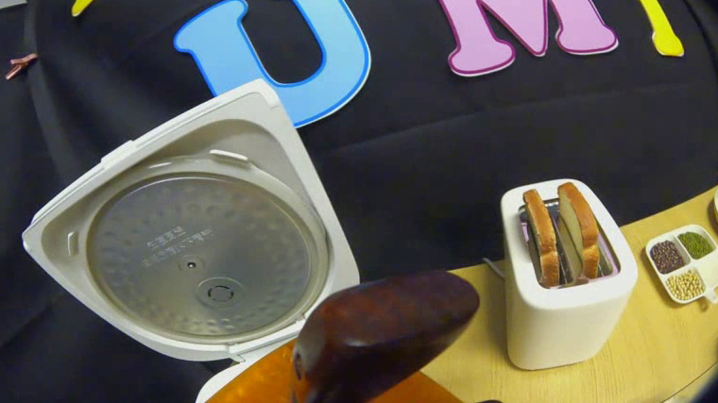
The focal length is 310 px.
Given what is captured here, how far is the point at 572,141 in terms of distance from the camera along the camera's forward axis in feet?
1.464

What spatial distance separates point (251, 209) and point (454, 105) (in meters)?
0.386

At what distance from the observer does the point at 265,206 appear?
20.6 cm

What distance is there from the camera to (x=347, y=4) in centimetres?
38.4

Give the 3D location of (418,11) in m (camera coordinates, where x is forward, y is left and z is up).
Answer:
(0.383, -0.104, 0.335)

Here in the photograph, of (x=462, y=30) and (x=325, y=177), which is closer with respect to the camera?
(x=462, y=30)

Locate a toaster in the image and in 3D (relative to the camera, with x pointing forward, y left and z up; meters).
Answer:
[565, 310], at (0.206, -0.186, -0.106)

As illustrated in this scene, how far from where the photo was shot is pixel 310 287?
0.827 feet

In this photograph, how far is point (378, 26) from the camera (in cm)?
40.1

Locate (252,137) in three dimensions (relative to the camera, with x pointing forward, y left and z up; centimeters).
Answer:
(17.6, 6.5, 4.5)

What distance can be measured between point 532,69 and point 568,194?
30.5 centimetres

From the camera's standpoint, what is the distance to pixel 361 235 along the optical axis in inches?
22.49

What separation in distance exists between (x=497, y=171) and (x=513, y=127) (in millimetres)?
92

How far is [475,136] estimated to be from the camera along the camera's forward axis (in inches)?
18.62

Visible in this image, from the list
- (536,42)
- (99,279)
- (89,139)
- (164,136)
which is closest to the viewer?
(164,136)

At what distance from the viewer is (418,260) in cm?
59.5

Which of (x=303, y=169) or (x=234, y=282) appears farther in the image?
(x=234, y=282)

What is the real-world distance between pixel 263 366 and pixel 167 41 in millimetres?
591
